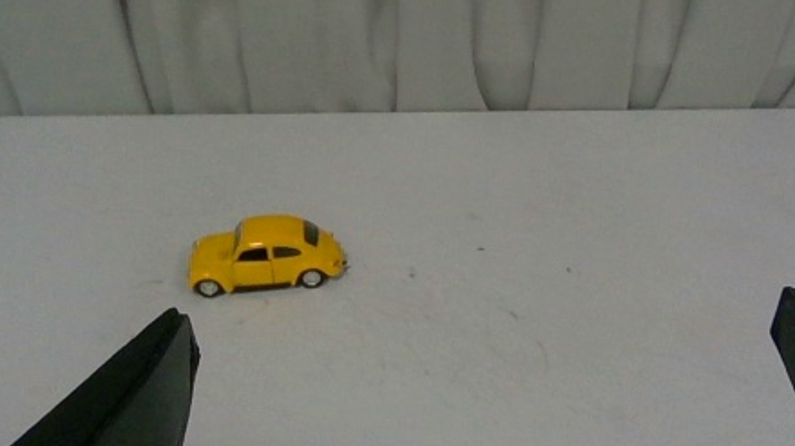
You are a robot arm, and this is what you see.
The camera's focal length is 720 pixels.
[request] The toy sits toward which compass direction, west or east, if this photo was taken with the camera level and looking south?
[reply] East
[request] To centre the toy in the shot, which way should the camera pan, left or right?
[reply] Left
